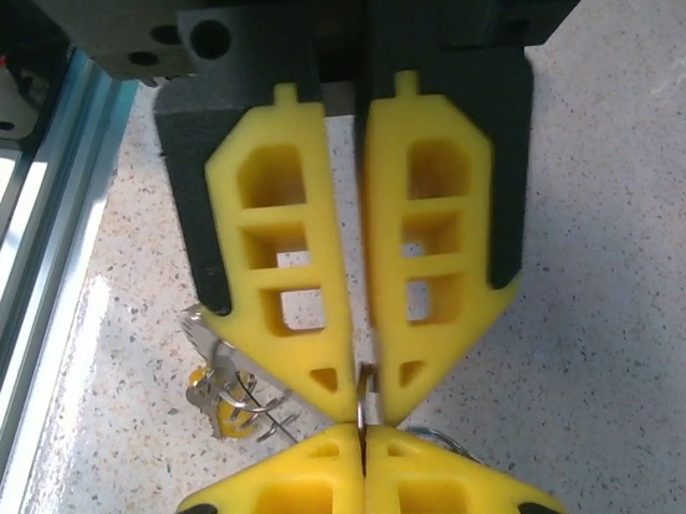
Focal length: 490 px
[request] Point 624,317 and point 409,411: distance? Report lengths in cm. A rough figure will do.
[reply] roughly 30 cm
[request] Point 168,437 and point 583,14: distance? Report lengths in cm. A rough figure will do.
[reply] roughly 52 cm
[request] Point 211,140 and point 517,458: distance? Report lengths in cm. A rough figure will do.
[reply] roughly 27 cm
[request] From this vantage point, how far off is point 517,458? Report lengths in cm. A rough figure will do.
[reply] roughly 27 cm
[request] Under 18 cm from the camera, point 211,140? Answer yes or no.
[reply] yes
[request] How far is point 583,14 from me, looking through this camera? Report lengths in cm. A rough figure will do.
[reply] roughly 48 cm
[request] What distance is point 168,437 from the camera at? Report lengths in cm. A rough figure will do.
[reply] roughly 25 cm
